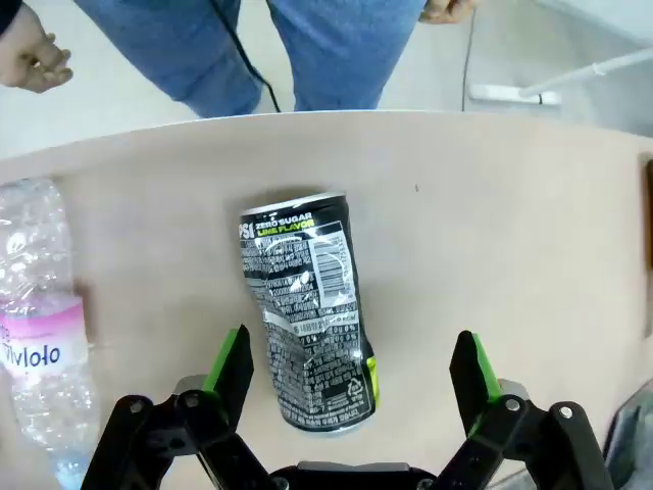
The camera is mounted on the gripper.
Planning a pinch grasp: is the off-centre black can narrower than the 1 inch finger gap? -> no
